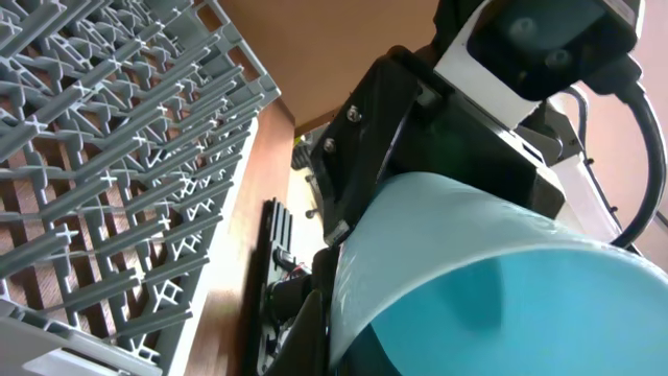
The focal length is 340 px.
* **the rack at (104, 157) range from camera:** 300 mm
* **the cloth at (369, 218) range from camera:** not in frame
